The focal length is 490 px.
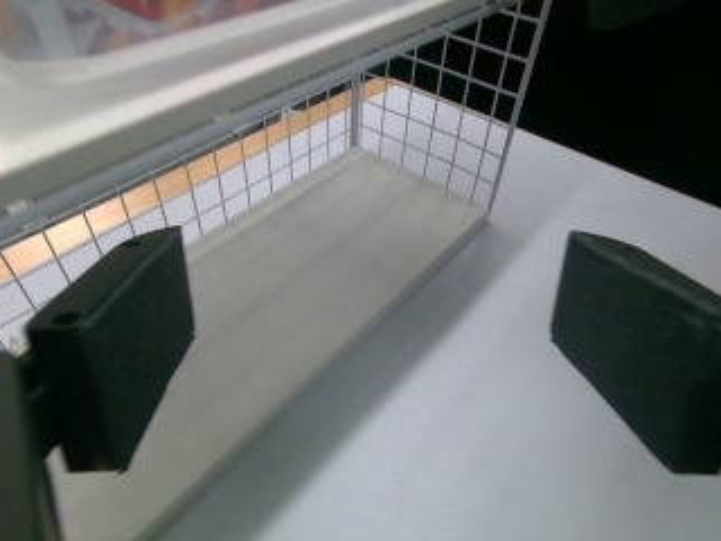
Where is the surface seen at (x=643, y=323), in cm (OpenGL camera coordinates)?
(4.8, -0.9, -8.6)

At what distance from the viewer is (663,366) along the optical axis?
8.1 cm

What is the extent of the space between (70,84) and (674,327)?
0.172m

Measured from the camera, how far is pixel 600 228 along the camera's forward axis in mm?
437

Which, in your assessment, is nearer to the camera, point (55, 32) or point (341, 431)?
point (55, 32)

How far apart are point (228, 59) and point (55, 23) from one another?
0.052 metres

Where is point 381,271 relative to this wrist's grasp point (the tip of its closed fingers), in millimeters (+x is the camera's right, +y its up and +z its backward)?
(10, 1, -251)

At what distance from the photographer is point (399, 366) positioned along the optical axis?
32.2 centimetres

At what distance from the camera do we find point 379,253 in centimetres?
37.8

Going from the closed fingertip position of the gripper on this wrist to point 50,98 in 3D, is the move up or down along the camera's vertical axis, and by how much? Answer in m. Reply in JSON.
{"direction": "up", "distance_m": 0.054}

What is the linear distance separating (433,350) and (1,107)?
0.881 feet

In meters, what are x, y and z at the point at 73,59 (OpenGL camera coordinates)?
(-0.089, 0.065, -0.147)

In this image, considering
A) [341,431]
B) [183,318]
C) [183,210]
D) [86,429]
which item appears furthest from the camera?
[183,210]

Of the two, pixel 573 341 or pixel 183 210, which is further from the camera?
pixel 183 210

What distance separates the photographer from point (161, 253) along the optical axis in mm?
90

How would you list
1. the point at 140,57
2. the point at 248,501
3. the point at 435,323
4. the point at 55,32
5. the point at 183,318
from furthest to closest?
the point at 435,323, the point at 248,501, the point at 140,57, the point at 55,32, the point at 183,318

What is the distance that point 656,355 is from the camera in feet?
0.271

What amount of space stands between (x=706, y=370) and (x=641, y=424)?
1.8 cm

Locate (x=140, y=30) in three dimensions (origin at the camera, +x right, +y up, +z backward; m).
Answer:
(-0.073, 0.079, -0.158)

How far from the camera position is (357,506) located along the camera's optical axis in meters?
0.258

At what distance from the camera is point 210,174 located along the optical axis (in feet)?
1.552

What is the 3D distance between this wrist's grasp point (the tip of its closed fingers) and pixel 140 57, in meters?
0.119

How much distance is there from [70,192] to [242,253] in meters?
0.241

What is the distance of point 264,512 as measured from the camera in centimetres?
25.2

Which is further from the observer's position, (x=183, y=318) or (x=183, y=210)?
(x=183, y=210)

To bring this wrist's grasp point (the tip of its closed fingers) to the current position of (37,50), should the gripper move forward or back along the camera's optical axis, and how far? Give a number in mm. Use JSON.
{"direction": "forward", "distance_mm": 28}

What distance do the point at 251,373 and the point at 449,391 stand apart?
4.89 inches
